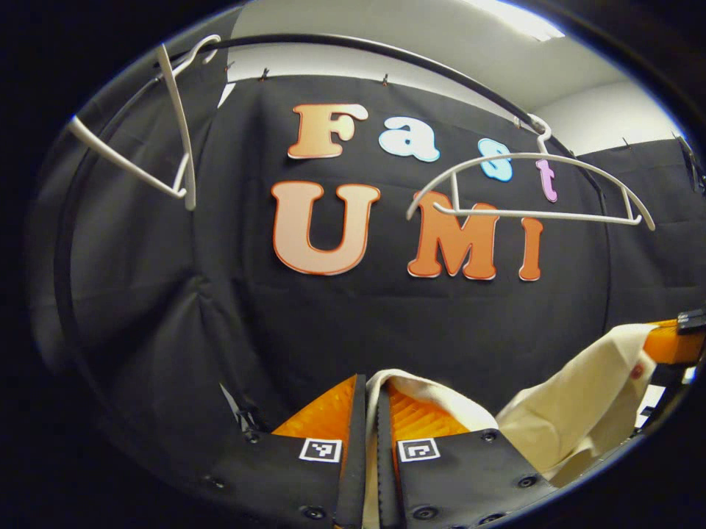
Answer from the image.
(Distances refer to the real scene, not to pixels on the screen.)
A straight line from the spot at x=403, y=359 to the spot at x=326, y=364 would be 256 mm long.
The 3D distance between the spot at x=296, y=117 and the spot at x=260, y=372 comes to 1055 mm.
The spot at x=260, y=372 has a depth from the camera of 711 mm.
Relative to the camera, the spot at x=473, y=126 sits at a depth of 760 mm.
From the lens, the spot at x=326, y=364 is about 708 mm away.
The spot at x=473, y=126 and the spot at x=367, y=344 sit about 1088 mm from each other.
